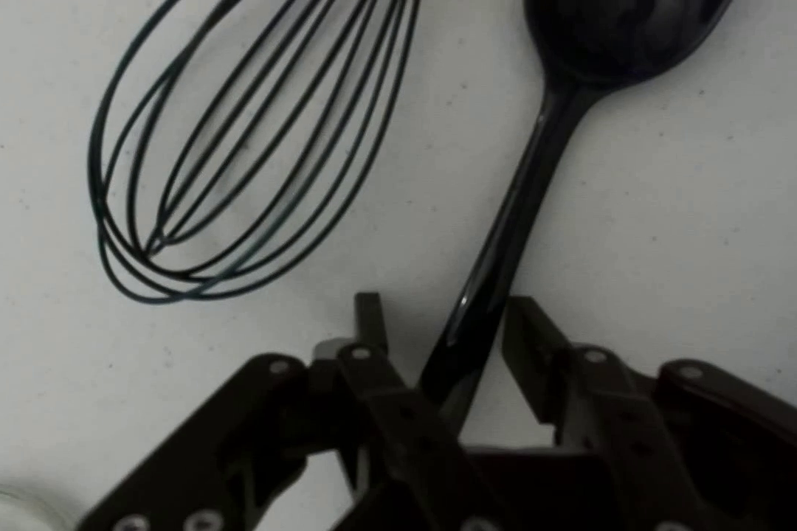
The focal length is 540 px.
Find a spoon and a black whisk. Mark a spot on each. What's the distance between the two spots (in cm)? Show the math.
Spoon: pixel (608, 41), depth ≈ 14.9 cm
Black whisk: pixel (369, 39), depth ≈ 16.0 cm
Gap in the image plane ≈ 6.6 cm
Depth gap = 16.0 - 14.9 = 1.1 cm
Total distance = √(gap in the image plane² + depth gap²) = √(6.6² + 1.1²) = 6.7 cm
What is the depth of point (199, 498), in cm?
8.2
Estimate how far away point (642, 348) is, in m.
0.171
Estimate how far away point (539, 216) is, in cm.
16.6
